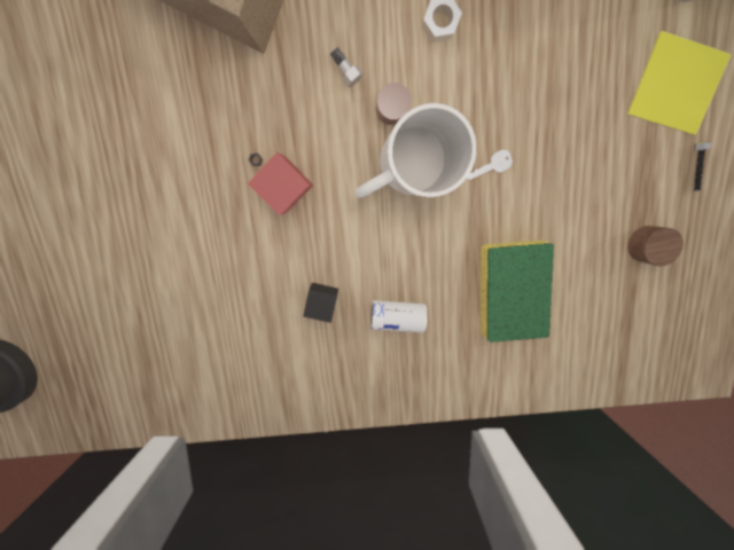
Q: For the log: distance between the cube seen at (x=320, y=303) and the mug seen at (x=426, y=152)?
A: 200 millimeters
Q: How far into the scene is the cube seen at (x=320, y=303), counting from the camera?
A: I'd say 395 millimeters.
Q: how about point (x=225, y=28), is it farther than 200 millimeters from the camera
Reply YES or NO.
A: YES
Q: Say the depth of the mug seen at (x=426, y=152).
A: Roughly 389 millimeters.
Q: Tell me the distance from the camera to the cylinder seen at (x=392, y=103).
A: Close to 350 millimeters.
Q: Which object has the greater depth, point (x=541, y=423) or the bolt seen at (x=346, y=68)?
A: Point (x=541, y=423) sits farther back.
